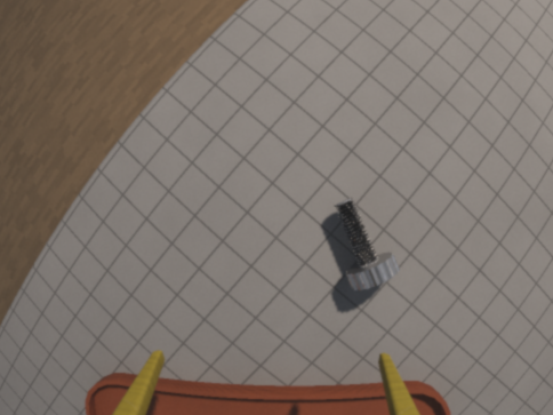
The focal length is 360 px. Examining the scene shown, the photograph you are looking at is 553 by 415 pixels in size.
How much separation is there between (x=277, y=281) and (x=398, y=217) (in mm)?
68

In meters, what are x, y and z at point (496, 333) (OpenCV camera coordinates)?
(0.122, 0.072, 0.170)

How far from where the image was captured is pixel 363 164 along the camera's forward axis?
0.175 m

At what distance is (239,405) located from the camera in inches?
6.89

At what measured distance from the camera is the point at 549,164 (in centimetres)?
16.9

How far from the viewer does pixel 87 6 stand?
113.1cm

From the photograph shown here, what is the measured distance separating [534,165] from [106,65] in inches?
51.08

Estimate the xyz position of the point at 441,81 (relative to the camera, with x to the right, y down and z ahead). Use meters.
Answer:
(0.088, -0.067, 0.173)

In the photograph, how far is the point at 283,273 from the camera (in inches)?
6.97

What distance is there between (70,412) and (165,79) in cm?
110.0

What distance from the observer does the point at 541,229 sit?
0.555 ft

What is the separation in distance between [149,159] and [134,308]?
79 mm

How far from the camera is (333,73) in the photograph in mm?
176

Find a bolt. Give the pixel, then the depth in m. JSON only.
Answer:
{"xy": [365, 253], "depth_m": 0.160}

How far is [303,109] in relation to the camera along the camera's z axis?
17.7 centimetres
